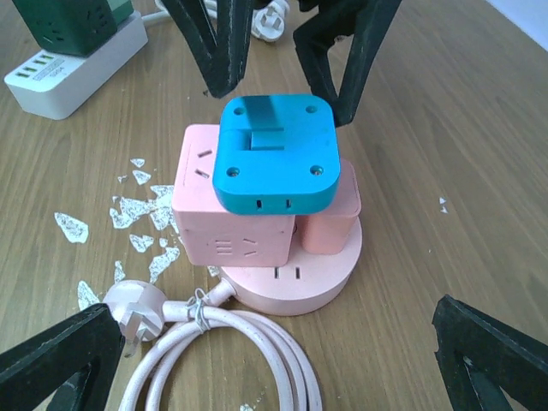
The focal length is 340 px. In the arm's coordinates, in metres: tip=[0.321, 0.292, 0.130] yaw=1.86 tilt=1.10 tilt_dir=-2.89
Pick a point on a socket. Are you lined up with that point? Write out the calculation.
Socket: pixel (295, 288)
Where the gripper would land if lowered straight down: (261, 388)
Error right in the image ≈ 0.018 m
Error up in the image ≈ 0.048 m
Image right, in the arm's axes = (cos(yaw), sin(yaw)) = (cos(1.86), sin(1.86)) = (-0.285, 0.958)
Image up, in the arm's axes = (-sin(yaw), cos(yaw)) = (-0.958, -0.285)
Move = error right * image right + error up * image up = 0.018 * (-0.285, 0.958) + 0.048 * (-0.958, -0.285) = (-0.051, 0.004) m
New position = tip + move = (0.321, 0.292) + (-0.051, 0.004) = (0.270, 0.296) m
Distance to move = sqrt((-0.051)^2 + 0.004^2) = 0.051 m
Lined up (within 0.02 m)? 0.051 >= 0.02, so no
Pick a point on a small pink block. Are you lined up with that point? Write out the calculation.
Small pink block: pixel (324, 230)
Where the gripper would land if lowered straight down: (261, 388)
Error right in the image ≈ 0.031 m
Error up in the image ≈ 0.070 m
Image right, in the arm's axes = (cos(yaw), sin(yaw)) = (cos(1.86), sin(1.86)) = (-0.285, 0.958)
Image up, in the arm's axes = (-sin(yaw), cos(yaw)) = (-0.958, -0.285)
Move = error right * image right + error up * image up = 0.031 * (-0.285, 0.958) + 0.070 * (-0.958, -0.285) = (-0.076, 0.010) m
New position = tip + move = (0.321, 0.292) + (-0.076, 0.010) = (0.245, 0.302) m
Distance to move = sqrt((-0.076)^2 + 0.010^2) = 0.077 m
Lined up (within 0.02 m)? 0.077 >= 0.02, so no
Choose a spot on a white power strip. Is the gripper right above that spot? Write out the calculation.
White power strip: pixel (52, 85)
Where the gripper would land if lowered straight down: (261, 388)
Error right in the image ≈ -0.188 m
Error up in the image ≈ 0.226 m
Image right, in the arm's axes = (cos(yaw), sin(yaw)) = (cos(1.86), sin(1.86)) = (-0.285, 0.958)
Image up, in the arm's axes = (-sin(yaw), cos(yaw)) = (-0.958, -0.285)
Move = error right * image right + error up * image up = -0.188 * (-0.285, 0.958) + 0.226 * (-0.958, -0.285) = (-0.163, -0.245) m
New position = tip + move = (0.321, 0.292) + (-0.163, -0.245) = (0.158, 0.047) m
Distance to move = sqrt((-0.163)^2 + (-0.245)^2) = 0.294 m
Lined up (within 0.02 m)? 0.294 >= 0.02, so no
